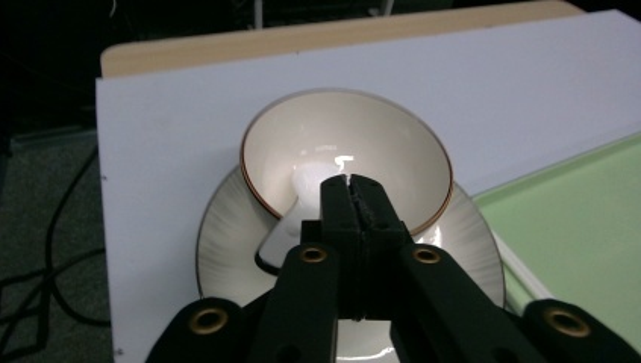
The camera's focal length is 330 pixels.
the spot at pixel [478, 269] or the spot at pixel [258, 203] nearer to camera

The spot at pixel [258, 203]

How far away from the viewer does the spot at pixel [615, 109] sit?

38.1 cm

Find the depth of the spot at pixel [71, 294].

78.1 cm

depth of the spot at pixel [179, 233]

21.8 cm

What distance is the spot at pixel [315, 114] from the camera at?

21.3 cm

